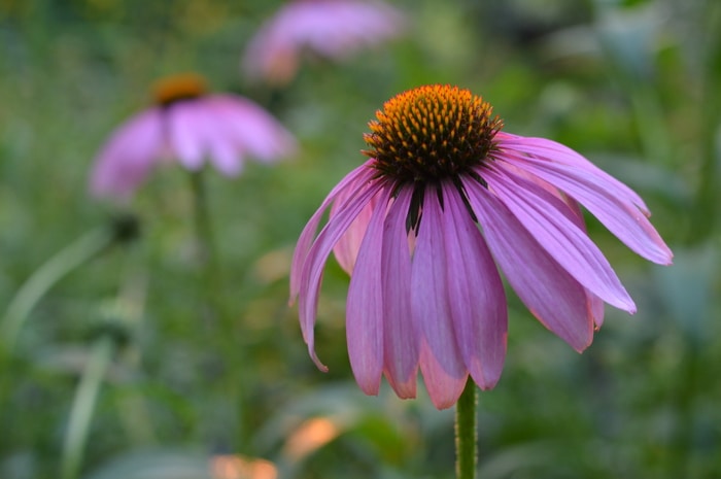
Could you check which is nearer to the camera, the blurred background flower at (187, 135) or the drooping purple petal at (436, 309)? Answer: the drooping purple petal
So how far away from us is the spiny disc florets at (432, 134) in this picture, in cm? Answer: 29.4 cm
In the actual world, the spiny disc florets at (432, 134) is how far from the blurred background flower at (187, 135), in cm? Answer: 23.0 cm
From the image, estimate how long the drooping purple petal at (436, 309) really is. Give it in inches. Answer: 1.7 in
